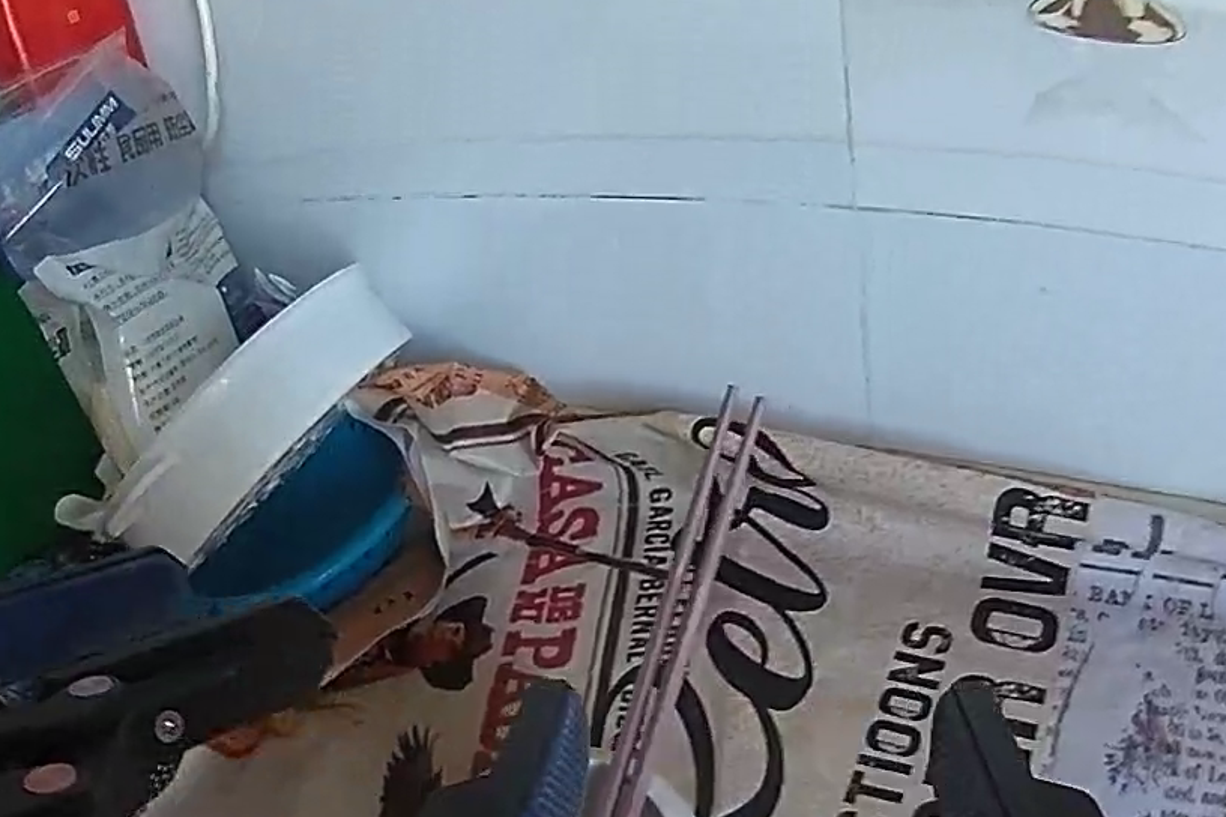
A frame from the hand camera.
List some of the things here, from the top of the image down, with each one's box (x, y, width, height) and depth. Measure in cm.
1. white plastic lid: [98, 263, 311, 302], 35.2 cm
2. blue bowl: [191, 413, 224, 197], 43.5 cm

